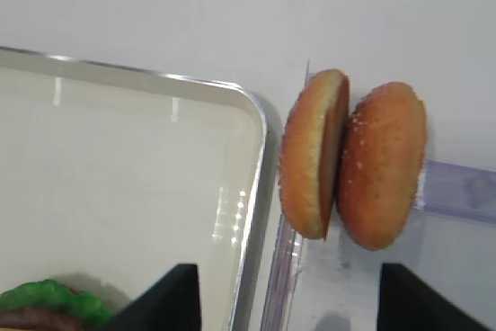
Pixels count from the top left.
What is the longest dimension of the orange speckled bun at (386, 137), in cm? No need to be exact. Leave out the unit.

9

